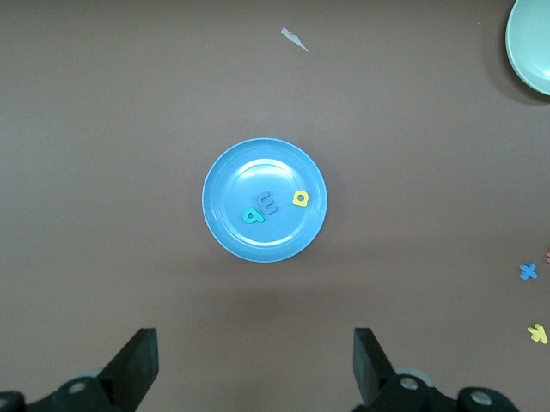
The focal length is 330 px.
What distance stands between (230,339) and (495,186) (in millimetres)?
514

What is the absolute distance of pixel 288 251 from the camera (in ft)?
1.766

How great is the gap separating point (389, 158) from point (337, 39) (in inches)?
8.25

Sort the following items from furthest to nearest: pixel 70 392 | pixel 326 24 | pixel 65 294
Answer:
pixel 65 294, pixel 326 24, pixel 70 392

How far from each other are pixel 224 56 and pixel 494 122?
0.452 m

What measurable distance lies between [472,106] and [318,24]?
0.925 ft

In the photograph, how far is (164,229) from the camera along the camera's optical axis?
1.829 ft

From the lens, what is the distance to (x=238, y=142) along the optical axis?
545 mm

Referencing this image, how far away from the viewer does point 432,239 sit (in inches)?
21.83

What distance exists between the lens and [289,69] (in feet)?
1.756

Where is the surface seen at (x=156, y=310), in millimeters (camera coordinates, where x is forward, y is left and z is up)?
(569, 207, -172)

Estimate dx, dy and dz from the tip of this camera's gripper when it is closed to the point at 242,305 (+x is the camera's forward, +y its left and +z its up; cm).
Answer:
(40.2, 4.9, -10.0)

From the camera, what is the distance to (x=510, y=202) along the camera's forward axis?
54.9cm

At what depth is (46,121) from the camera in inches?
21.45

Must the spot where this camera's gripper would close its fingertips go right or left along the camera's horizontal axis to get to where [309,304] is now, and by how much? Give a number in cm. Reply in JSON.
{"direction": "right", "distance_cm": 6.5}

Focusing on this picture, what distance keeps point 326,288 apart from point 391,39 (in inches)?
16.54

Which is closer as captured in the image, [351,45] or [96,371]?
[351,45]

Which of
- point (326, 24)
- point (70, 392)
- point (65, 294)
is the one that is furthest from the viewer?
point (65, 294)

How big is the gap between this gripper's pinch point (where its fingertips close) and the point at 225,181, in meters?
0.399

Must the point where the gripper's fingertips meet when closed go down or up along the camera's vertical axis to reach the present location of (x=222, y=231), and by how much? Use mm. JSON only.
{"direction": "up", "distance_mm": 27}

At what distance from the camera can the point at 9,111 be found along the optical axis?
54.4 centimetres

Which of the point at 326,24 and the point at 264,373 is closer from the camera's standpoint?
the point at 326,24

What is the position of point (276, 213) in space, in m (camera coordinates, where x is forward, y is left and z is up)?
(0.548, 0.002, -0.006)

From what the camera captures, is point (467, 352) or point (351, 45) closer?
point (351, 45)

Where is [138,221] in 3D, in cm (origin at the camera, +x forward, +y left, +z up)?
(55.7, 23.3, -1.9)

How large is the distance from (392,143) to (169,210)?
383 mm

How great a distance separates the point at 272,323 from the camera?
1.865ft
